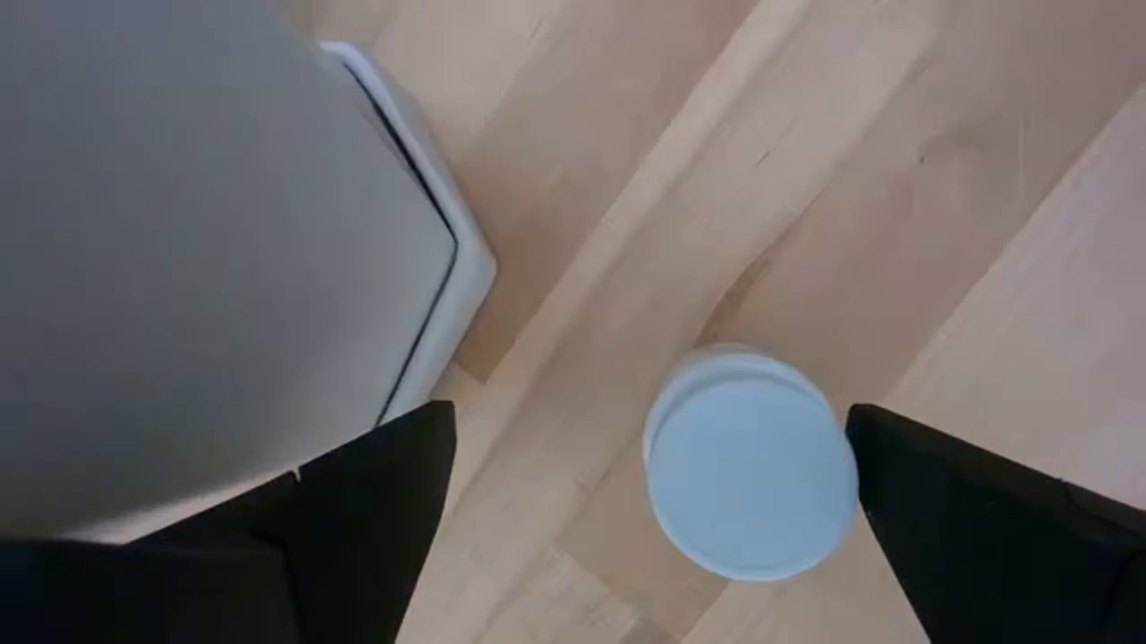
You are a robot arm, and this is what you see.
Would a ruler show the white pill bottle as wider than 1.4 cm? (Y/N)
Y
Guess how far the white pill bottle is from the lens. [cm]
10.0 cm
